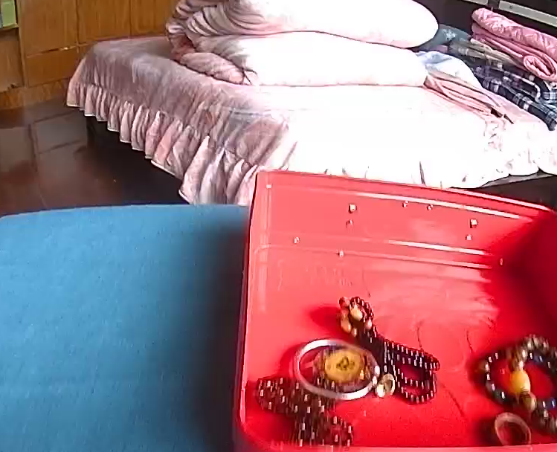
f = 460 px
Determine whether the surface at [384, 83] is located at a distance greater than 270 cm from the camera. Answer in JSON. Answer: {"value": false}
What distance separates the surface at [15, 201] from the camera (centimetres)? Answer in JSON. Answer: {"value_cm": 156.8}
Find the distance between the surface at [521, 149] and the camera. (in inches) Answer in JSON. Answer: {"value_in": 53.0}
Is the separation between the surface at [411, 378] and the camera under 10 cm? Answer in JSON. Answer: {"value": false}
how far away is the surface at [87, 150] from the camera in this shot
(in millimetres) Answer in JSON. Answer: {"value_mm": 2056}
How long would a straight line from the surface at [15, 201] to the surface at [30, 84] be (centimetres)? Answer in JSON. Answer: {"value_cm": 162.7}
